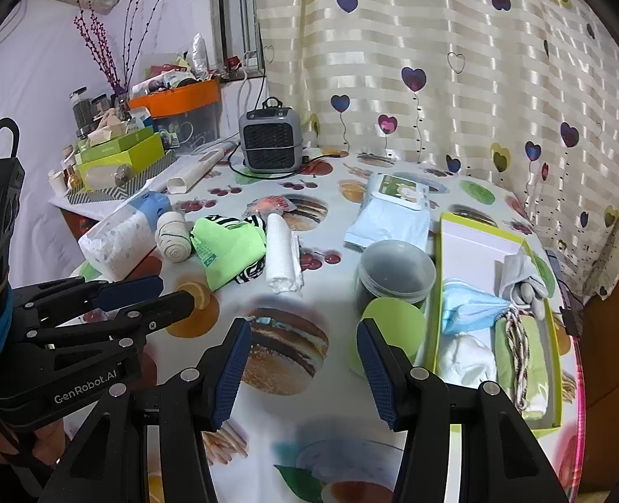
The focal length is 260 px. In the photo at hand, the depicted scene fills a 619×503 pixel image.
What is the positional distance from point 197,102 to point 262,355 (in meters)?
0.709

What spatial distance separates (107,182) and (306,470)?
0.662 metres

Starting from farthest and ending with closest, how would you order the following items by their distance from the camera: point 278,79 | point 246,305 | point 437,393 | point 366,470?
point 278,79 → point 246,305 → point 366,470 → point 437,393

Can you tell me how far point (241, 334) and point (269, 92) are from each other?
0.680 m

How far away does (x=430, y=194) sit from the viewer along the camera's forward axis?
0.441 metres

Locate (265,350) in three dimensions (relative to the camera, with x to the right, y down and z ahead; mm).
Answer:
(-40, 90, 219)

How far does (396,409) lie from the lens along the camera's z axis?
65 mm

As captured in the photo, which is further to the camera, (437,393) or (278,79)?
(278,79)

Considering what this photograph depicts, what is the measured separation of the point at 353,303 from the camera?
0.258 m

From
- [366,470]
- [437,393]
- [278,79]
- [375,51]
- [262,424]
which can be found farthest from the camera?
[278,79]

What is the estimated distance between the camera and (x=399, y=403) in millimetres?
67

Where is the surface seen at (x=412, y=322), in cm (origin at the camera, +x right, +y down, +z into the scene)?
(7.4, 5.1, 16.9)

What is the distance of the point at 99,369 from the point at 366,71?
0.668 m

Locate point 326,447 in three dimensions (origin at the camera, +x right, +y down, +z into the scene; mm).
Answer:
(14, 147, 151)

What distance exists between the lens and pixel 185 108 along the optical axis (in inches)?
22.57

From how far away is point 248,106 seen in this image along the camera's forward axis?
0.682 m

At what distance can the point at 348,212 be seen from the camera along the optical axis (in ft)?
1.270

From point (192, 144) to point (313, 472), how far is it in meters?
0.823

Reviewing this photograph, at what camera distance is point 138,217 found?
0.293m

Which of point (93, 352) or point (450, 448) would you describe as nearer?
point (93, 352)

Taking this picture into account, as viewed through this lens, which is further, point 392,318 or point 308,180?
point 308,180

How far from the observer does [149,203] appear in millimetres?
311

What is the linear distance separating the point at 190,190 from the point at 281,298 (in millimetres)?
337
